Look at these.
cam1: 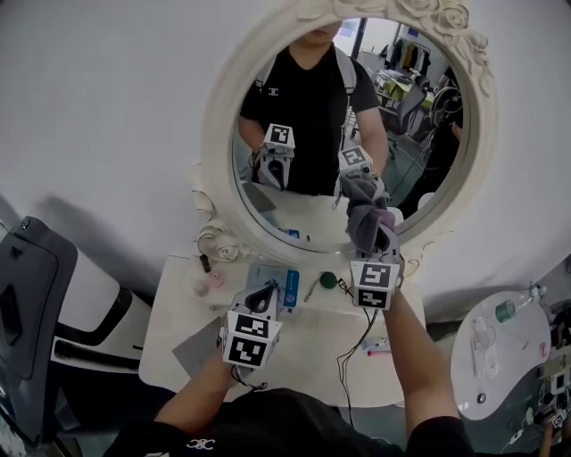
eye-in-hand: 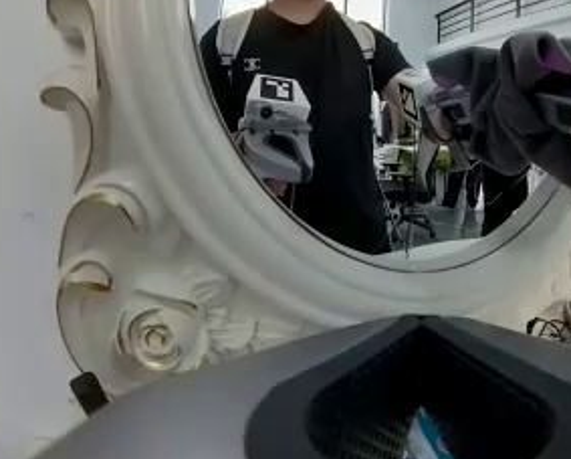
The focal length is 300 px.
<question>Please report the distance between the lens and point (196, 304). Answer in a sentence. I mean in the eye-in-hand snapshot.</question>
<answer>Point (196, 304) is at a depth of 229 millimeters.</answer>
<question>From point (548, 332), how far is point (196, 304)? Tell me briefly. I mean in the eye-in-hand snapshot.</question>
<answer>Straight-line distance, point (548, 332) to point (196, 304): 345 millimeters.</answer>
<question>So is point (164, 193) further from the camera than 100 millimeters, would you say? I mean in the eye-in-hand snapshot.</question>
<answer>yes</answer>
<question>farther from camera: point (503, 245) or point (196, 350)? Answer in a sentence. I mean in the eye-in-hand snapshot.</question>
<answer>From the camera's viewpoint, the farther of point (503, 245) and point (196, 350) is point (503, 245).</answer>
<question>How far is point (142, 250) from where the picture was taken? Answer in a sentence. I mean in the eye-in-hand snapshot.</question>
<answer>Point (142, 250) is at a depth of 217 millimeters.</answer>
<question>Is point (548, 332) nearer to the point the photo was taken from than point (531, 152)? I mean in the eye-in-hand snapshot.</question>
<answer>no</answer>
